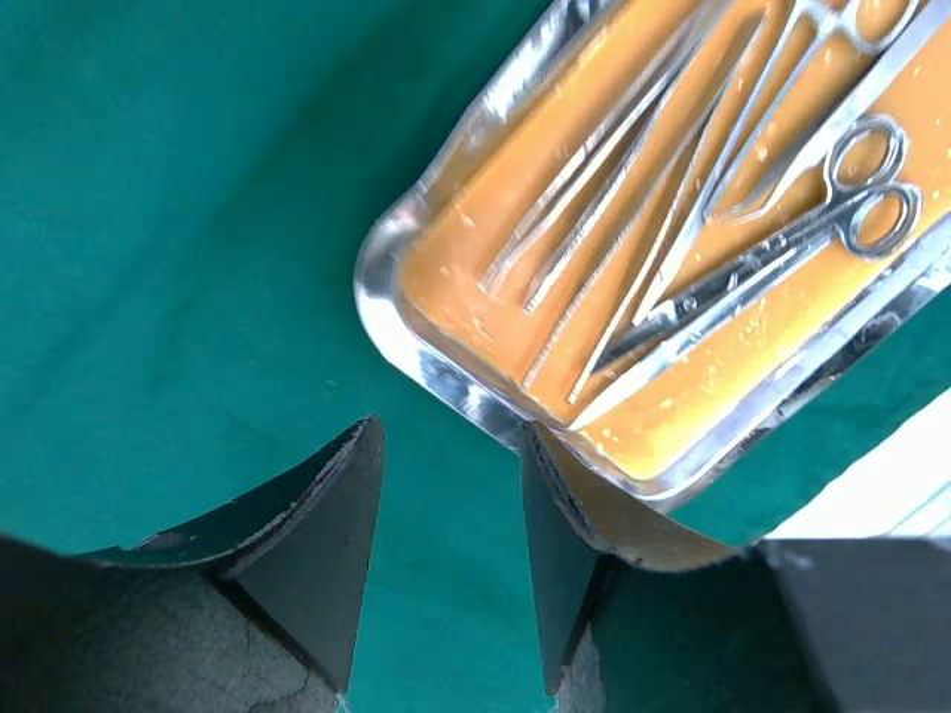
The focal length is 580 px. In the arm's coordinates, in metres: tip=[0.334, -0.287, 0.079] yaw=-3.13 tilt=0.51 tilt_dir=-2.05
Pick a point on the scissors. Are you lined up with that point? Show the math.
Scissors: pixel (678, 326)
Where the gripper would land: (414, 339)
Gap right in the image: about 0.102 m
Gap up in the image: about -0.003 m
Image right, in the arm's axes = (cos(yaw), sin(yaw)) = (cos(-3.13), sin(-3.13)) = (-1.000, -0.012)
Image up, in the arm's axes = (-sin(yaw), cos(yaw)) = (0.012, -1.000)
Move = gap right * image right + gap up * image up = 0.102 * (-1.000, -0.012) + (-0.003) * (0.012, -1.000) = (-0.102, 0.002) m
Goal = tip + move = (0.334, -0.287) + (-0.102, 0.002) = (0.232, -0.285) m
Length of the move = sqrt((-0.102)^2 + 0.002^2) = 0.102 m
Lined up (within 0.02 m)? 0.102 >= 0.02, so no
